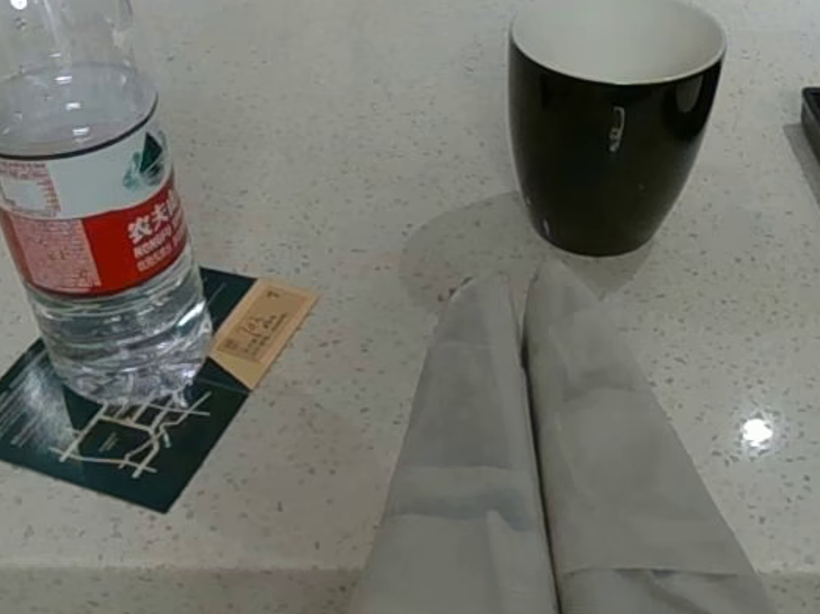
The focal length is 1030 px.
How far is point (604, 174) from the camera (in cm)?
42.9
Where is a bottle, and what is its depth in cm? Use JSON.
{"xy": [50, 85], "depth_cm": 30.7}
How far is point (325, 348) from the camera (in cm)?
42.5
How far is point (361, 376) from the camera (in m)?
0.412
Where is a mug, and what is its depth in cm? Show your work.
Position in the image: (615, 49)
Endpoints: (510, 118), (704, 125)
Apparent size = sqrt((704 - 510)^2 + (125 - 118)^2) = 194 px
Real size: about 8.0 cm
Distance from the camera = focal length * real size / apparent size = 1030 * 8.0 / 194 = 42.5 cm
